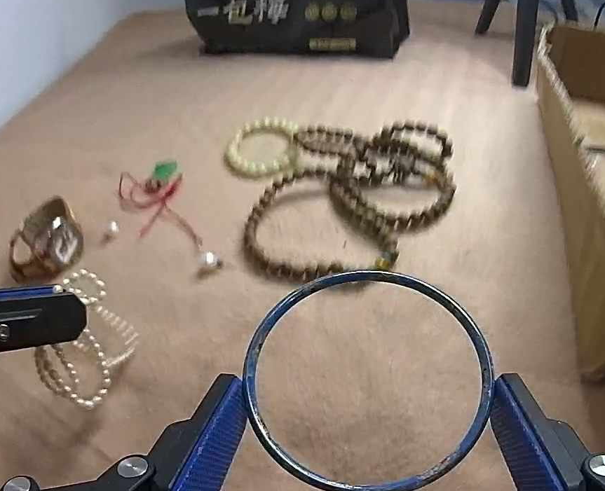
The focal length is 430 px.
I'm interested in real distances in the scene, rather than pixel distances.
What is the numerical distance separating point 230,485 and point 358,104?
0.267 m

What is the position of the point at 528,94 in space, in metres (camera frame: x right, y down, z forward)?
(0.178, -0.125, 0.298)

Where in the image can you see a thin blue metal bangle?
[369,384]

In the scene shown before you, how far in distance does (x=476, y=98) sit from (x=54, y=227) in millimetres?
310

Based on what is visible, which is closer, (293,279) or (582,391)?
(582,391)

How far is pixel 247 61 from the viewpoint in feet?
1.339

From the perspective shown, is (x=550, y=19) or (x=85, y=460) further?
(x=550, y=19)

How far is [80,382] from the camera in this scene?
0.615ft

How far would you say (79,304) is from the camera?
0.149 m

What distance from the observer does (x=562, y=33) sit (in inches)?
9.76

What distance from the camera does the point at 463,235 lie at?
20.5cm

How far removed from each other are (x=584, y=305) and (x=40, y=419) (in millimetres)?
257

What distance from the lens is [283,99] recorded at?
1.103 feet

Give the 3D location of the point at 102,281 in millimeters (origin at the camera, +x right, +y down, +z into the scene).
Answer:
(-116, 19, 230)

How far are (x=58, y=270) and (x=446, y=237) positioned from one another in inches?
9.08

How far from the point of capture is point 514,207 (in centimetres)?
21.2

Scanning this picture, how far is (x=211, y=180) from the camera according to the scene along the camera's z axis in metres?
0.274

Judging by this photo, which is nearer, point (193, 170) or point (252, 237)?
point (252, 237)
